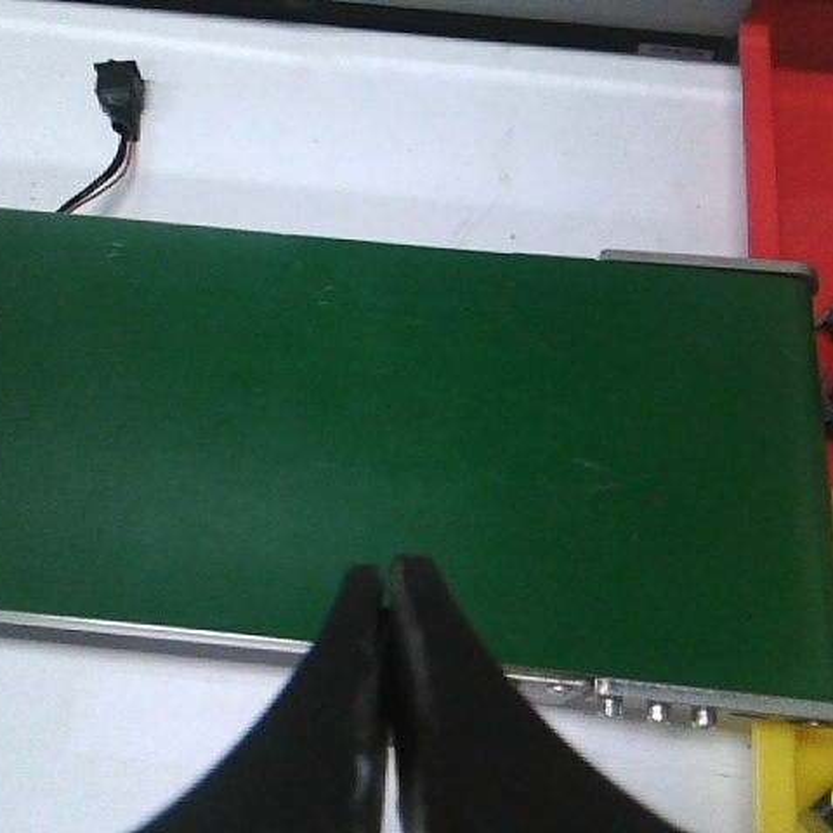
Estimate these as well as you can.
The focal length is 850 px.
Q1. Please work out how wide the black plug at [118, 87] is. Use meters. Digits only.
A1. 0.020

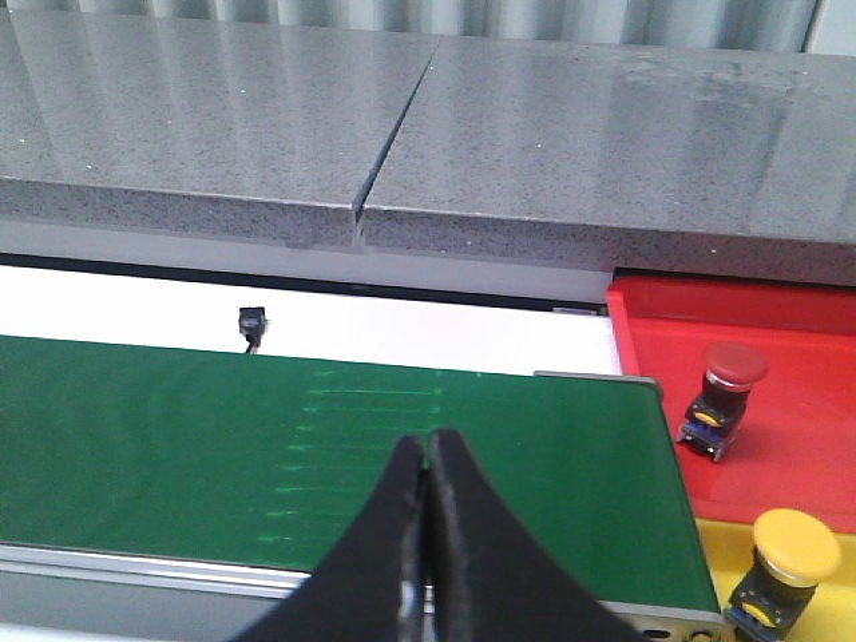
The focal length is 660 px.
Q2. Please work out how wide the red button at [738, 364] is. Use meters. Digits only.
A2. 0.034

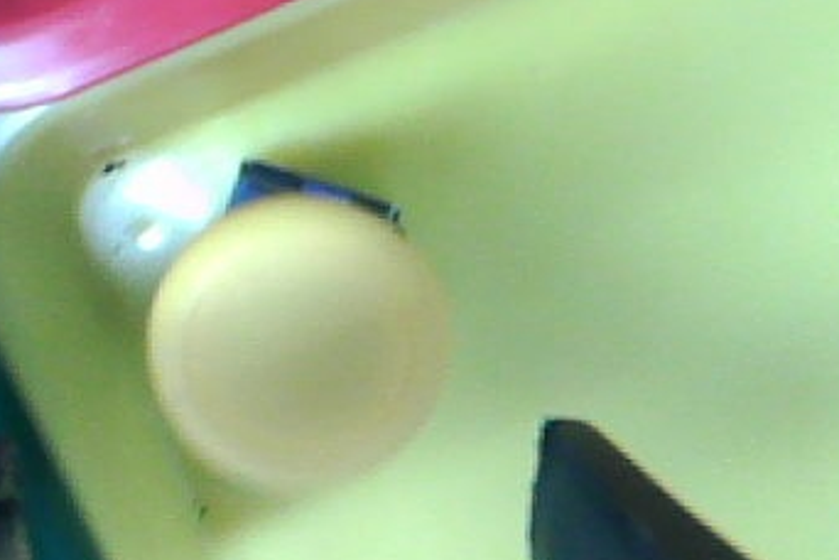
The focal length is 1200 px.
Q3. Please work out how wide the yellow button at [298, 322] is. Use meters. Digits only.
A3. 0.037

